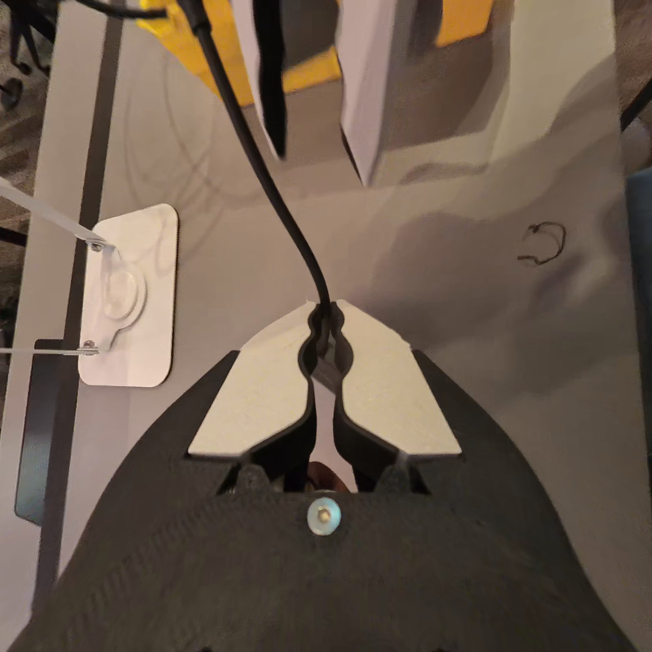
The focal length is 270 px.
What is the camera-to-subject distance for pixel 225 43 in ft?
0.807

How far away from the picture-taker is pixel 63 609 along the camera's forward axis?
0.137ft

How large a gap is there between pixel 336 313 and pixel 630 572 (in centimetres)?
24.5

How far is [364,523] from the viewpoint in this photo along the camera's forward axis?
4.8 centimetres

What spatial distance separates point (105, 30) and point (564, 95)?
2.160ft

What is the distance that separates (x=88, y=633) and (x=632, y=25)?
1.449 metres

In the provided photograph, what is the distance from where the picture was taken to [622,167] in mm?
189

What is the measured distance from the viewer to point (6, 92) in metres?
2.018

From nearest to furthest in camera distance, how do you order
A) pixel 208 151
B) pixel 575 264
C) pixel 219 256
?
1. pixel 575 264
2. pixel 219 256
3. pixel 208 151

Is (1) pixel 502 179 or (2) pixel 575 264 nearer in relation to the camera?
(2) pixel 575 264

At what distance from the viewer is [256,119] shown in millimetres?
310

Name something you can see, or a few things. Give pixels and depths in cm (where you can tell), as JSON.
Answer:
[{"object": "white plate", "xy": [137, 296], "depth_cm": 33.6}, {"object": "black cable", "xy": [254, 155]}]

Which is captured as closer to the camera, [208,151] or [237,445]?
[237,445]

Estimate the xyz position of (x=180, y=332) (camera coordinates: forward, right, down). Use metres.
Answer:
(0.317, -0.169, 0.008)

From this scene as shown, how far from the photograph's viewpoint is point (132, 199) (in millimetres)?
373

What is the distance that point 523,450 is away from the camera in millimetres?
192

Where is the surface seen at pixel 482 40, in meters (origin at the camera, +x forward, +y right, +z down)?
(0.231, 0.132, -0.241)

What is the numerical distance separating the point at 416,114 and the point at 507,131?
0.256 ft
